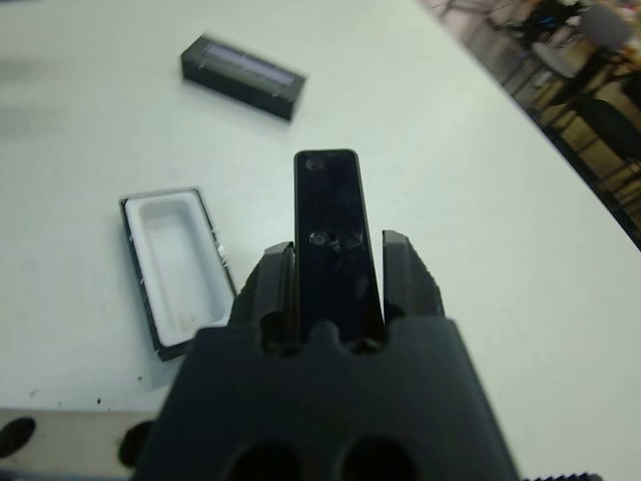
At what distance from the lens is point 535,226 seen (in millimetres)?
347

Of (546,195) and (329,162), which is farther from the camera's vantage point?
(546,195)

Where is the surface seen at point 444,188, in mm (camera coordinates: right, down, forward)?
(126, -76, 331)

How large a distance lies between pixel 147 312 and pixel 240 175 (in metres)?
0.137

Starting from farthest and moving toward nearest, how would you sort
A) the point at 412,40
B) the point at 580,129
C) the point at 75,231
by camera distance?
the point at 580,129, the point at 412,40, the point at 75,231

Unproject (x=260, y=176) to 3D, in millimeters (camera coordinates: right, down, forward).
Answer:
(-62, -71, 261)

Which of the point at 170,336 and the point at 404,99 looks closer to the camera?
the point at 170,336

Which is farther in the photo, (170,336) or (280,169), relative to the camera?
(280,169)

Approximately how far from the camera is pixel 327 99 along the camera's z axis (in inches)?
13.64

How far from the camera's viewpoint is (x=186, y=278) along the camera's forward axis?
0.637ft

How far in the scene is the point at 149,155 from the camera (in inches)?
9.33

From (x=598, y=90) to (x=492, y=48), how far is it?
3.456ft

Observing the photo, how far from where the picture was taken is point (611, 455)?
23.6 cm

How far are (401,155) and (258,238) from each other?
0.199 meters

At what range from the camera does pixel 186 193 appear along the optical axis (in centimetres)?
20.6

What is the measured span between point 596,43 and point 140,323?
248.5 cm

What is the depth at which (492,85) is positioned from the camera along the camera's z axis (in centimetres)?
50.6

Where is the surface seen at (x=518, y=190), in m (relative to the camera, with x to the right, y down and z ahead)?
(0.236, -0.083, 0.373)

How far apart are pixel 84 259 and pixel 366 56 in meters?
0.426

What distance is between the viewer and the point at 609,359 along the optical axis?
0.933 ft

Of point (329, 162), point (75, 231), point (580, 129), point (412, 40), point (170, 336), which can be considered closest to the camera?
point (329, 162)

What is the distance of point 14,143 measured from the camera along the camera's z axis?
207 mm

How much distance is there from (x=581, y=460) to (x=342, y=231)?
0.283 metres
